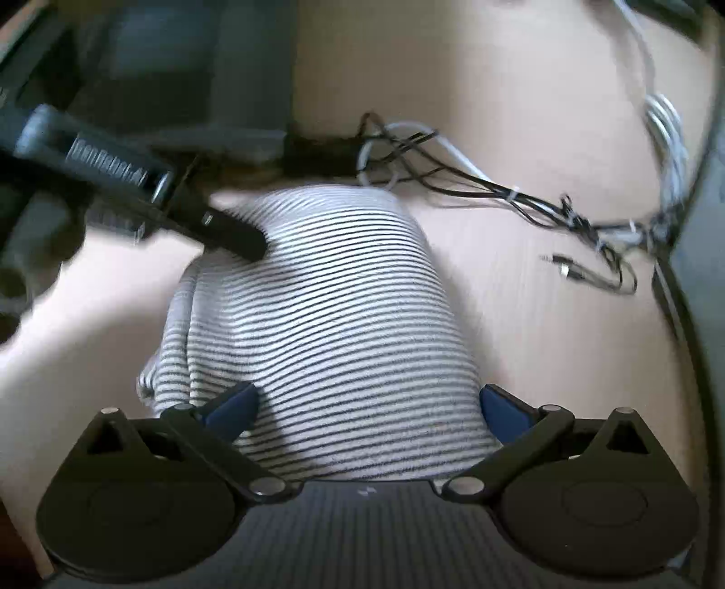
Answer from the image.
farther from camera: the spot at [274, 19] or the spot at [406, 98]?
Answer: the spot at [406, 98]
is the spot at [335, 43] closer than 20 inches to the camera
Answer: yep
I'm trying to figure out how much farther back the spot at [157, 267] is than the spot at [219, 69]. Any idea? Round it.
Answer: around 2 inches
Which of the spot at [578, 90] or the spot at [563, 183] is the shorter distance from the camera?
Answer: the spot at [578, 90]
Measure the straight-line distance from the spot at [157, 267] to the spot at [335, 43]. Round it.
Answer: around 14 inches
Can you measure the spot at [578, 90] to the spot at [563, 183]? Round it.
Answer: around 5 inches
